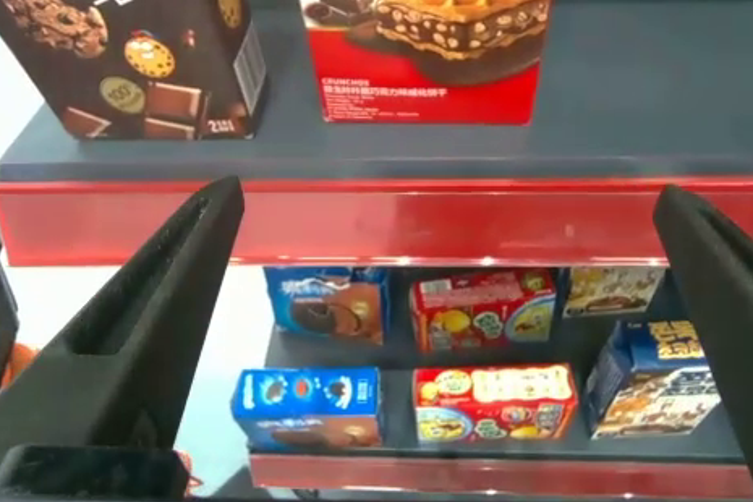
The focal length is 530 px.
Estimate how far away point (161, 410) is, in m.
0.087
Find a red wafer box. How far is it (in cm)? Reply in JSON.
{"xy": [476, 402], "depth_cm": 45.7}
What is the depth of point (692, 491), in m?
0.511
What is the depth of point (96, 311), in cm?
8.4
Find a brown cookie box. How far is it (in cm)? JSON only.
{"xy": [117, 5], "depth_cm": 18.6}
